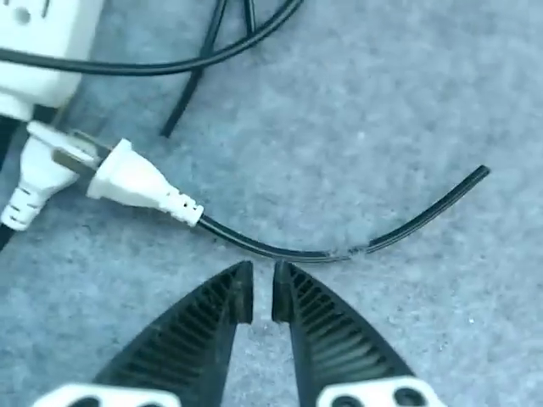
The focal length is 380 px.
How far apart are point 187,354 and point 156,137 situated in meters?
0.09

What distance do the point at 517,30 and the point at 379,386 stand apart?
0.494ft

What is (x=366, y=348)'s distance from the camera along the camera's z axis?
0.09 meters

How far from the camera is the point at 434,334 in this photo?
0.539 feet

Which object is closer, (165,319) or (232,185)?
(165,319)

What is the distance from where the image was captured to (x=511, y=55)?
0.15m

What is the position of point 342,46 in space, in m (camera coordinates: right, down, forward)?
(0.023, -0.061, 0.147)

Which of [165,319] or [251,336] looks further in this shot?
[251,336]

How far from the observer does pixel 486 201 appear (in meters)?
0.16

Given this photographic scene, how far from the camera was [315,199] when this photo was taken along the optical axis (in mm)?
153

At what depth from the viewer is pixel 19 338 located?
150mm

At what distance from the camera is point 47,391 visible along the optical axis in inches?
6.03

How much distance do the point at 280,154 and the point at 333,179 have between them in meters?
0.02

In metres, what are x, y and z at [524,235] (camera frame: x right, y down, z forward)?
(0.103, 0.013, 0.163)

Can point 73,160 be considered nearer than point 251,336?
Yes

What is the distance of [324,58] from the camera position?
14.7 centimetres

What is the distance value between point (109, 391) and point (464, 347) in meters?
0.15

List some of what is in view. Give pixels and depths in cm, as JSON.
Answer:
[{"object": "white socket", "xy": [39, 39], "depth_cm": 12.1}, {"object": "white two-prong plug", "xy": [135, 181], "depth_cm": 13.0}]
